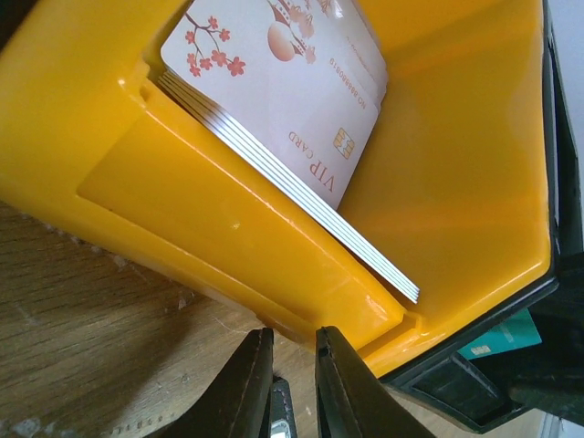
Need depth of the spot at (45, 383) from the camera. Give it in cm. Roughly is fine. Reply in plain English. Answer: Relative to the camera, the spot at (45, 383) sits at a depth of 8 centimeters.
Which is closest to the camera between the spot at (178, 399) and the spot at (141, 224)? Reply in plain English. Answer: Comparing the spot at (178, 399) with the spot at (141, 224), the nearer to the camera is the spot at (141, 224).
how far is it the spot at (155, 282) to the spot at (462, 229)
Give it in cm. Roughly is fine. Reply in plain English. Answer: Straight-line distance, the spot at (155, 282) to the spot at (462, 229): 9 centimeters.
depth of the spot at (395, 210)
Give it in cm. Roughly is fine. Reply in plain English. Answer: The spot at (395, 210) has a depth from the camera of 13 centimeters.
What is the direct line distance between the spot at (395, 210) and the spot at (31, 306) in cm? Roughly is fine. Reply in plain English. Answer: Going straight from the spot at (395, 210) to the spot at (31, 306) covers 11 centimeters.
